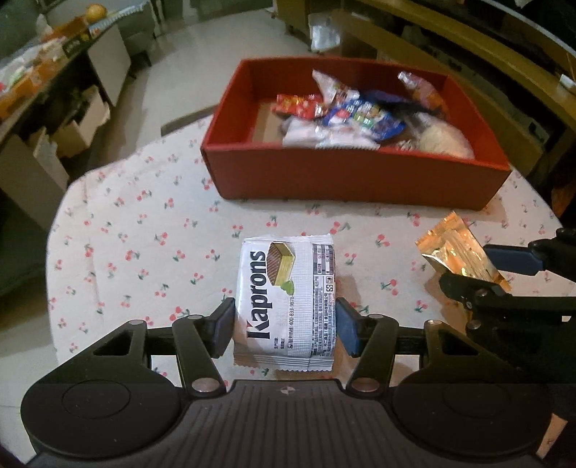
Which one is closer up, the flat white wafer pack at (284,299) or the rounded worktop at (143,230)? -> The flat white wafer pack is closer to the camera.
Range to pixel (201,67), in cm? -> Roughly 109.8 centimeters.
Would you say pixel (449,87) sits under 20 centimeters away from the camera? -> no
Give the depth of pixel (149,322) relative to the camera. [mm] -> It's 202 millimeters away.
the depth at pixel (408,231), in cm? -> Close to 23.5 centimeters.
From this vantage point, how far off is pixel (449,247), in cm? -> Close to 16.0 centimeters.
